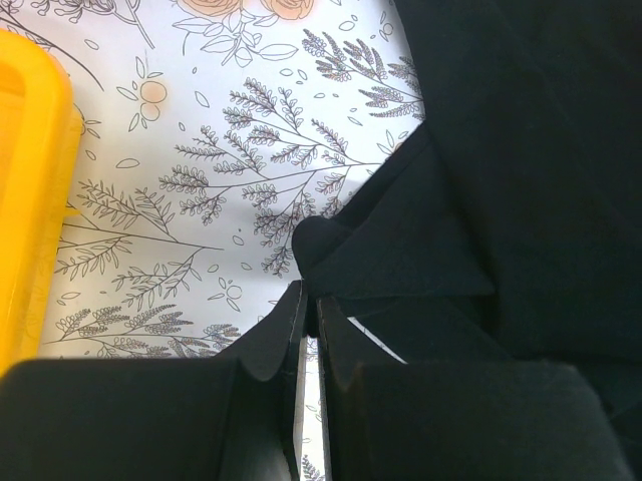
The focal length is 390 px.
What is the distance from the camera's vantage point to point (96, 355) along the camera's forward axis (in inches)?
8.44

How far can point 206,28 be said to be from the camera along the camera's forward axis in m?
0.201

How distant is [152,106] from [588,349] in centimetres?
29.2

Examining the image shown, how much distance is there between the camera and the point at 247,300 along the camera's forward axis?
22.3cm

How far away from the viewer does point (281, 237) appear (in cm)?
22.2

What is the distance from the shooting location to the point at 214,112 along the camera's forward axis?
0.678ft

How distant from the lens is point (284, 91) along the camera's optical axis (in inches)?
8.33

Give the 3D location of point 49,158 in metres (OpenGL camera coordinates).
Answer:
(-0.096, 0.031, -0.142)

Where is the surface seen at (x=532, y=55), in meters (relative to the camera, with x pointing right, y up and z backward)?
(0.127, 0.109, -0.225)

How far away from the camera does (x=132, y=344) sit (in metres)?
0.215

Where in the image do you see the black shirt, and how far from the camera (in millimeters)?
(522, 150), 221 millimeters

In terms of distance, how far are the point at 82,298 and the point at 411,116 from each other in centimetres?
20.7

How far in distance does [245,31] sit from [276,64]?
23 mm

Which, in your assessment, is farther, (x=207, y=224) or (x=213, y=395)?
(x=207, y=224)

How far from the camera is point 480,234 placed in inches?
9.14

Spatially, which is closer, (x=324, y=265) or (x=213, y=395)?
(x=213, y=395)

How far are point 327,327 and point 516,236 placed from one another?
0.571 feet
